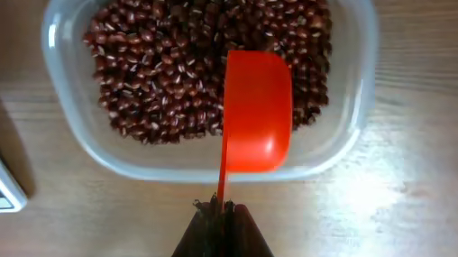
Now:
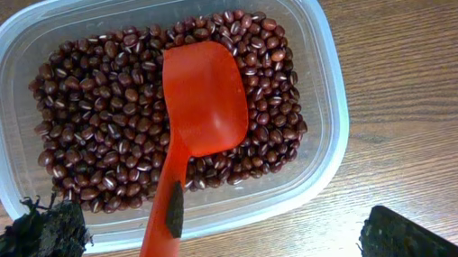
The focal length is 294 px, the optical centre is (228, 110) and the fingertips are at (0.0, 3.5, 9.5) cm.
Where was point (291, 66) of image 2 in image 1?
[327, 37]
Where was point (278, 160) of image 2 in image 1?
[297, 122]
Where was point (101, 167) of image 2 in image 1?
[147, 111]
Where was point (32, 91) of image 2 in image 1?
[84, 41]
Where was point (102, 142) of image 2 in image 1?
[147, 92]
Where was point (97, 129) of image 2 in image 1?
[144, 81]
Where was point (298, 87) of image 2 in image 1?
[331, 60]
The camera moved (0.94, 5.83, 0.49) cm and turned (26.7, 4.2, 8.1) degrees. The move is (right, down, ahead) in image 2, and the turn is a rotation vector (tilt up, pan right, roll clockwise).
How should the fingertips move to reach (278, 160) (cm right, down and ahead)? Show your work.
Same point in image 1: (297, 122)
Lens distortion: small
Without the rotation = (297, 122) rotated by (-26.7, -4.2, -8.1) degrees = (294, 261)
Shift in y = 261 - 160 = 101 px
Pixels from centre = 261 - 110 = 151 px
Depth = (focal length * move down - pixels from centre * move ahead) / shift = (294 * 5.83 - 151 * 0.49) / 101 = (1714.02 - 73.99) / 101 = 1640.03 / 101 = 16.2 cm
Right of the camera = (x - centre x) * depth / focal length = (278 - 228) * 16.2 / 294 = 2.8 cm
Down from the camera = (y - centre y) * depth / focal length = (160 - 110) * 16.2 / 294 = 2.8 cm
Offset = (right, down, depth) - fingertips = (2.8, 2.8, 16.2) - (0.0, 3.5, 9.5) = (2.8, -0.7, 6.7) cm
Is that point where the fingertips would close? no
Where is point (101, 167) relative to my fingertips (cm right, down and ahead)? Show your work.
Same point in image 1: (147, 111)
Lens distortion: small
Without the rotation = (147, 111) rotated by (-26.7, -4.2, -8.1) degrees = (122, 277)
Shift in y = 277 - 167 = 110 px
Pixels from centre = 277 - 110 = 167 px
Depth = (focal length * move down - pixels from centre * move ahead) / shift = (294 * 5.83 - 167 * 0.49) / 110 = (1714.02 - 81.83) / 110 = 1632.19 / 110 = 14.8 cm
Right of the camera = (x - centre x) * depth / focal length = (101 - 228) * 14.8 / 294 = -6.4 cm
Down from the camera = (y - centre y) * depth / focal length = (167 - 110) * 14.8 / 294 = 2.9 cm
Offset = (right, down, depth) - fingertips = (-6.4, 2.9, 14.8) - (0.0, 3.5, 9.5) = (-6.4, -0.6, 5.3) cm
Is that point where the fingertips would close? no
